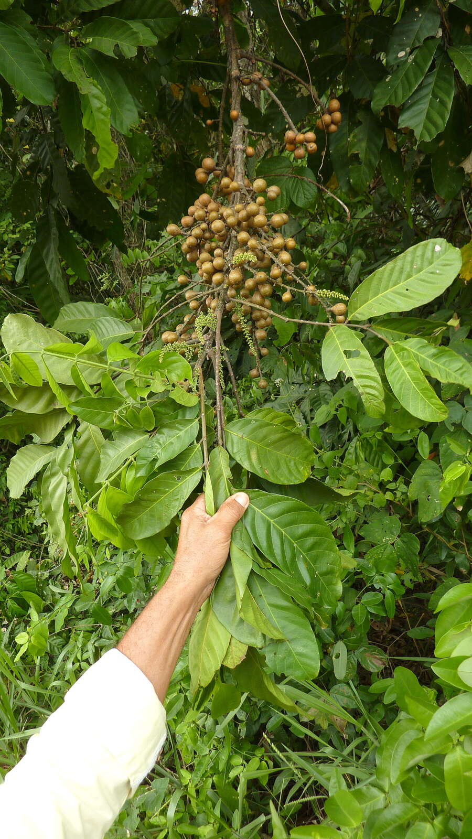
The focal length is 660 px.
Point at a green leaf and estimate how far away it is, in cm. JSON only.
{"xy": [297, 545], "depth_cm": 72.1}
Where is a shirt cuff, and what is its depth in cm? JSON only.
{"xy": [114, 715], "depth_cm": 71.8}
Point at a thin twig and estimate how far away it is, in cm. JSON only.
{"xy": [203, 418], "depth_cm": 78.4}
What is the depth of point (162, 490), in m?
0.75
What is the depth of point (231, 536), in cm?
73.3
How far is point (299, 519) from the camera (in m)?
0.73
